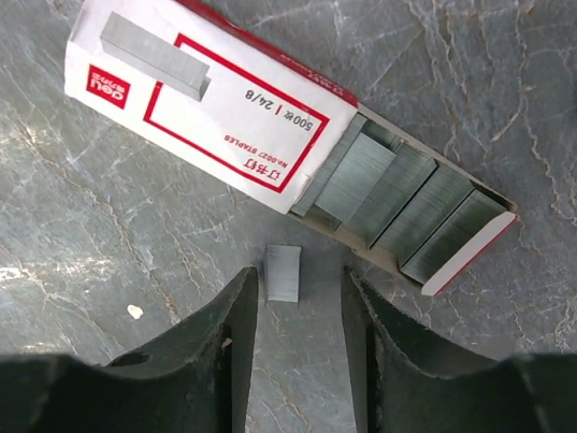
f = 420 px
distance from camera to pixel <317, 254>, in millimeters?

148 millimeters

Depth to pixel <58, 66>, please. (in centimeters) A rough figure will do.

13 centimeters

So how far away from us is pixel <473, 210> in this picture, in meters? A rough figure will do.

0.12 meters

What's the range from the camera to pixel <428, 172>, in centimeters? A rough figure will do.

13 centimeters

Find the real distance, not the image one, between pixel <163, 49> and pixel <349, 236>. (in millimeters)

76 millimeters

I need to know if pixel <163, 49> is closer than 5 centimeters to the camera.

no

